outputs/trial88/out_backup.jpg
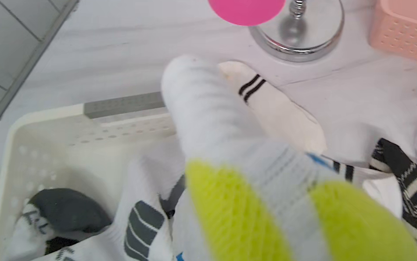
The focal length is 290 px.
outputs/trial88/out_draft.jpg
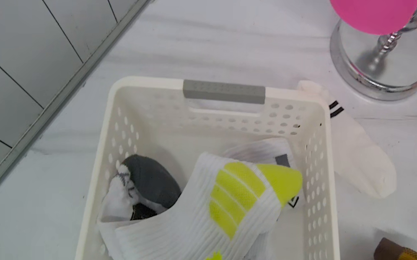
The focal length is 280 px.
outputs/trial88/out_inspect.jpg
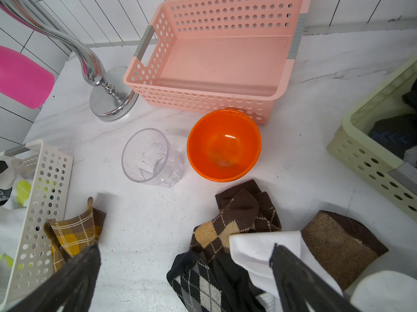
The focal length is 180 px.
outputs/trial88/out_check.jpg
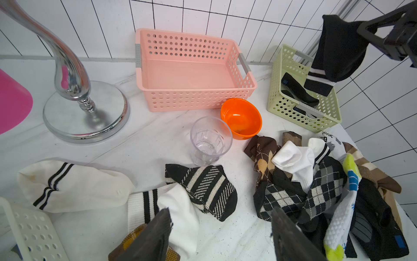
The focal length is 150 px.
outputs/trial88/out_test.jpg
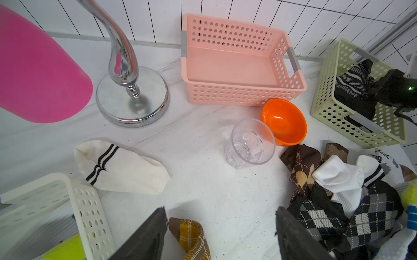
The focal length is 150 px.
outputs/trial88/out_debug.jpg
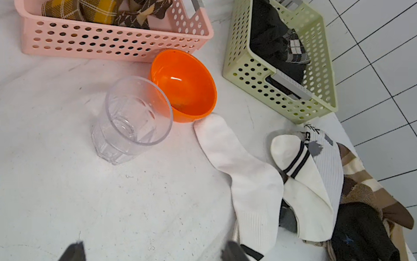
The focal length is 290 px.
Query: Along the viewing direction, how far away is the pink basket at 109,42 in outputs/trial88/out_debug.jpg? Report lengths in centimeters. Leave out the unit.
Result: 38.8
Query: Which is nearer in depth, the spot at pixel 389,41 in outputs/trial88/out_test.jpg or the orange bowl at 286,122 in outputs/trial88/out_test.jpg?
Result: orange bowl at 286,122 in outputs/trial88/out_test.jpg
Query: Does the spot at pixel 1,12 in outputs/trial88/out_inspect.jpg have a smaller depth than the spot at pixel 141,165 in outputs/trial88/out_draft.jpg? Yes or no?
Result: no
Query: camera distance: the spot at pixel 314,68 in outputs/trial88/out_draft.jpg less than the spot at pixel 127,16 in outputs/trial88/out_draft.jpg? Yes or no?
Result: yes
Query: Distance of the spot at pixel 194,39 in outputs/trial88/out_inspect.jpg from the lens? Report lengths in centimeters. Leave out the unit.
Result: 43.5
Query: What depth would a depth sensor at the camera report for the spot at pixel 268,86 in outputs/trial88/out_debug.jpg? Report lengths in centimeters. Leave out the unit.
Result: 56.4
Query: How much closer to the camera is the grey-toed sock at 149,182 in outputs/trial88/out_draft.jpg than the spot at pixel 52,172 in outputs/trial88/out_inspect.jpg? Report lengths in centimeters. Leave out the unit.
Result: 6.7
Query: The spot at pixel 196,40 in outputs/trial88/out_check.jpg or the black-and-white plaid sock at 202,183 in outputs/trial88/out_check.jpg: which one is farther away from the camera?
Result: spot at pixel 196,40 in outputs/trial88/out_check.jpg
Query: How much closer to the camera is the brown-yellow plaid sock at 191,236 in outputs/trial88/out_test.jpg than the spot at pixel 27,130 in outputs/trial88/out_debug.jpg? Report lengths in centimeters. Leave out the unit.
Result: 8.6
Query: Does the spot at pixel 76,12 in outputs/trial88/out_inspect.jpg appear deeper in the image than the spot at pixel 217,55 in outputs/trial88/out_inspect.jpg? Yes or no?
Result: yes
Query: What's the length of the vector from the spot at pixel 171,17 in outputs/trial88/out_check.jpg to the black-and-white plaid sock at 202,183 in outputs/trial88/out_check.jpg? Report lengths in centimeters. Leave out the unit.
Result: 42.4
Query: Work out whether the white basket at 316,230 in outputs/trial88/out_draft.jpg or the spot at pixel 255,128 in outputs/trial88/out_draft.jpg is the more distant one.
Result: spot at pixel 255,128 in outputs/trial88/out_draft.jpg
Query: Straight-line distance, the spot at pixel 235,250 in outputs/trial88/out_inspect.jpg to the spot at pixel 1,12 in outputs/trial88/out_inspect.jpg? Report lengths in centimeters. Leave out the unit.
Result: 84.4
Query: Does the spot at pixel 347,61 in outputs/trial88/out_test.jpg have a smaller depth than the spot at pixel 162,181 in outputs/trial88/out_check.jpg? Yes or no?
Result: no
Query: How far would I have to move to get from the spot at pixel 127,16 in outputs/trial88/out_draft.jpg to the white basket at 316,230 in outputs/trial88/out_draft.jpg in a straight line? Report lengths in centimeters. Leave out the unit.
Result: 37.8
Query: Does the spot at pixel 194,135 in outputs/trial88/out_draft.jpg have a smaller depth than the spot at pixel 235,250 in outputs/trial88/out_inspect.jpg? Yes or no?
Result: no
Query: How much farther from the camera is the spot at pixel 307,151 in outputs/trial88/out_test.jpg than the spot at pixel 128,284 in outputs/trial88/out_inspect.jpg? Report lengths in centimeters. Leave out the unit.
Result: 4.5
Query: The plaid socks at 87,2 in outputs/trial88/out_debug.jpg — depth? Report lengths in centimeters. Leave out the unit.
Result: 38.8
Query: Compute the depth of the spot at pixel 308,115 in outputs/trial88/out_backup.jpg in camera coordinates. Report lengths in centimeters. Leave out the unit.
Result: 35.7
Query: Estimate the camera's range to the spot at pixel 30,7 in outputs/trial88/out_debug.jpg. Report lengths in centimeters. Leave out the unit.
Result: 37.0
